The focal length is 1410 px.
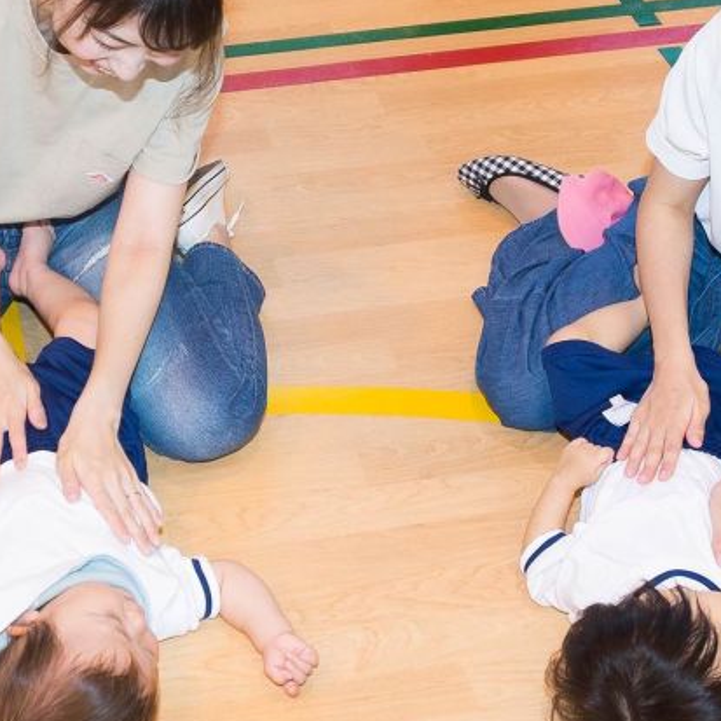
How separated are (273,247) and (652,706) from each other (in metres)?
1.21

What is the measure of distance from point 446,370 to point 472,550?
38cm

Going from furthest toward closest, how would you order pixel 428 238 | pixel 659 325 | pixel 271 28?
pixel 271 28 → pixel 428 238 → pixel 659 325

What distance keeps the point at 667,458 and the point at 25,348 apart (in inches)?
42.6

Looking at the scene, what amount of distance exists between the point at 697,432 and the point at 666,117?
457 millimetres

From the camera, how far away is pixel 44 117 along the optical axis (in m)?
1.99

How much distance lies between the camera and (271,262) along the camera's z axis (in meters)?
2.57

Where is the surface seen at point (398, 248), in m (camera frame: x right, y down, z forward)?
(0.07, -0.21, 2.60)

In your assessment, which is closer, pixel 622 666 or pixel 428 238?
pixel 622 666

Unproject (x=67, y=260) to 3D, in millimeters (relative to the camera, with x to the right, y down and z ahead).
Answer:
(-478, -162, 2292)

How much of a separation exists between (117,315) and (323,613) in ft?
1.72

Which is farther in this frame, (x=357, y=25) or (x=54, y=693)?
(x=357, y=25)

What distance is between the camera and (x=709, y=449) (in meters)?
2.09

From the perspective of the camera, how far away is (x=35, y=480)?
193 centimetres

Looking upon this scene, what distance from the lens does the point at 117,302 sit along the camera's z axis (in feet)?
6.72

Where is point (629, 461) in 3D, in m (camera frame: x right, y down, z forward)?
(0.39, 0.15, 2.02)

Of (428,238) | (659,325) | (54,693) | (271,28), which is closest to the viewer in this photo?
(54,693)

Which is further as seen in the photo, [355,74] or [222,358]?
[355,74]

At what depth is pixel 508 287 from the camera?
7.69ft

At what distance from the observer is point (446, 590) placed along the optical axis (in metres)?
2.07

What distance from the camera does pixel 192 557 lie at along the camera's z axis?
2.03 metres

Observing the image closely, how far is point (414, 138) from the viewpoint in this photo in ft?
9.27

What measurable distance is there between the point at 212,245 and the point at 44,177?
36cm
